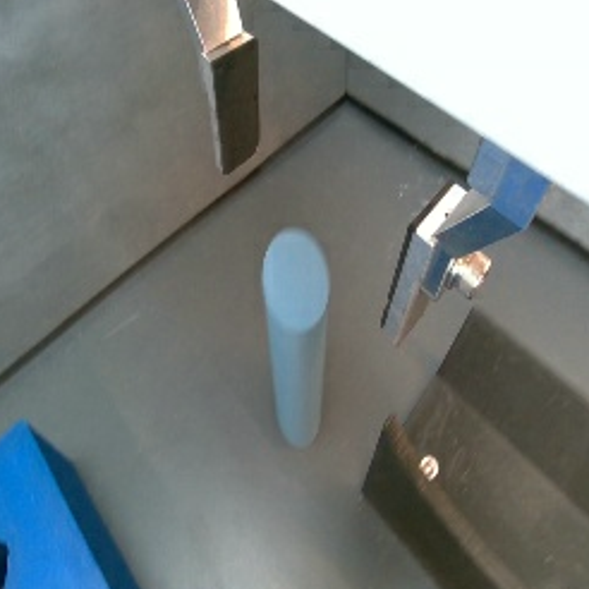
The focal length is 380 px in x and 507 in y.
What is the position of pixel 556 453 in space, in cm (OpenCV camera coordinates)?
(14.7, 6.7, 21.1)

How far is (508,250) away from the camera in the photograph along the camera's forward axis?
0.995ft

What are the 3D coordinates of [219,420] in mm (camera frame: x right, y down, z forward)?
(-49, 61, 241)

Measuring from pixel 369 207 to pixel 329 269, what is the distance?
66mm

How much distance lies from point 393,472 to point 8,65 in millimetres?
308

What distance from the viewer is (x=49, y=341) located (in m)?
0.268

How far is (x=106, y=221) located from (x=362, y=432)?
0.220 metres

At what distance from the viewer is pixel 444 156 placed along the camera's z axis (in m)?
0.347

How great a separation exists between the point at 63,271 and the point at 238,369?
0.462 feet

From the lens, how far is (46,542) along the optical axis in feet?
0.533

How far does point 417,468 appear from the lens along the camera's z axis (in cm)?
16.1

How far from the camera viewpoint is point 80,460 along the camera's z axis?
230mm

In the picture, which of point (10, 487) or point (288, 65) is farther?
point (288, 65)

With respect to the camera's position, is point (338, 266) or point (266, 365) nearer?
point (266, 365)

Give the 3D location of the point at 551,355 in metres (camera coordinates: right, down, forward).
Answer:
(0.176, 0.031, 0.258)

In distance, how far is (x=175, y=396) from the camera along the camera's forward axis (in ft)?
0.818

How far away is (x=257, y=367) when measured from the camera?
258 mm

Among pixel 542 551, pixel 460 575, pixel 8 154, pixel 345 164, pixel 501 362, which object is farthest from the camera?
pixel 345 164

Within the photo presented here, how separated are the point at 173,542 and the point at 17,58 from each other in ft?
0.853

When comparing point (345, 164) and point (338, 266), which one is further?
point (345, 164)

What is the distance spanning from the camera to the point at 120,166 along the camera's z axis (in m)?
0.286

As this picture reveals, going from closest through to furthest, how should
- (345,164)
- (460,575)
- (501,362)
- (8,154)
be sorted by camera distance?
(460,575), (501,362), (8,154), (345,164)

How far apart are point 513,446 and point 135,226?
28.7 cm
